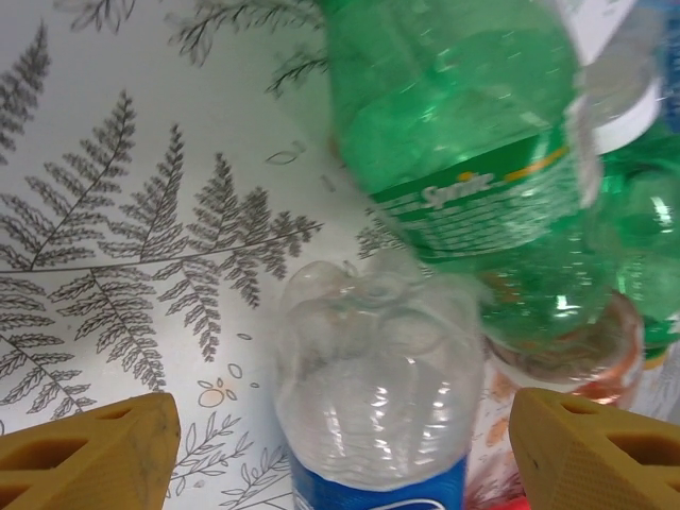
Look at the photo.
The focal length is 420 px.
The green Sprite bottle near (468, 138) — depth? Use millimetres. 87 mm
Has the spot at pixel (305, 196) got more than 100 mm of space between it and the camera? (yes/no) yes
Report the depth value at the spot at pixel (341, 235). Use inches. 5.6 in
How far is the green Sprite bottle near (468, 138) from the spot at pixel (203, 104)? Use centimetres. 6.5 cm
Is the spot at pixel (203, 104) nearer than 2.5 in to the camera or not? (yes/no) no
